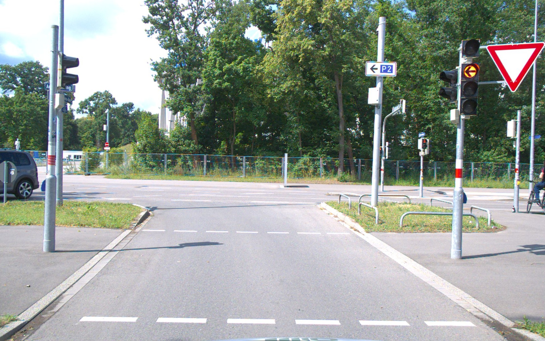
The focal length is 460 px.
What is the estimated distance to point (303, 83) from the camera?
36.7 m

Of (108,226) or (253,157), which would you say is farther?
(253,157)

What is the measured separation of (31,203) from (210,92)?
97.1 feet

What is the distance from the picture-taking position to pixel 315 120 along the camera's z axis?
4311 cm

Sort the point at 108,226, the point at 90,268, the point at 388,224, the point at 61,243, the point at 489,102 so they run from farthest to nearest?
the point at 489,102
the point at 388,224
the point at 108,226
the point at 61,243
the point at 90,268

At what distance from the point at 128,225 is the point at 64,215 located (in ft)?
6.66

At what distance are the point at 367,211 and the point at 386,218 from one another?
55.3 inches

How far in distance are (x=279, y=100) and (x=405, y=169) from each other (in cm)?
1497

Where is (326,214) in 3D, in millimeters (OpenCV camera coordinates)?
(1509, 1345, 13851)

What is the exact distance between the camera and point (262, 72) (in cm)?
4250

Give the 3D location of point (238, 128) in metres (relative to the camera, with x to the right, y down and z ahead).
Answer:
(-3.87, -3.80, 46.58)

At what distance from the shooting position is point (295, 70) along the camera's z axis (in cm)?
3758

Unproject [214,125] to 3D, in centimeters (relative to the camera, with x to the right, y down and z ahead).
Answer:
(-628, -405, 4602)

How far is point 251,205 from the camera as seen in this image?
1592 cm

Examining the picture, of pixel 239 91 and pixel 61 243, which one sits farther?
pixel 239 91

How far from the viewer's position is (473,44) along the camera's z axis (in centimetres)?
739

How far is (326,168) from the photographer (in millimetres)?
43873

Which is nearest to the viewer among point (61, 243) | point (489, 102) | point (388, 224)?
point (61, 243)

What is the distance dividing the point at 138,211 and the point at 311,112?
32948mm

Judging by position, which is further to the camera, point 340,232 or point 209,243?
point 340,232

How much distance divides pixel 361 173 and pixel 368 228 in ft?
104

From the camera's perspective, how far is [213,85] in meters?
42.0

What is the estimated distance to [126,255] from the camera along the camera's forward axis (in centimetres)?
753
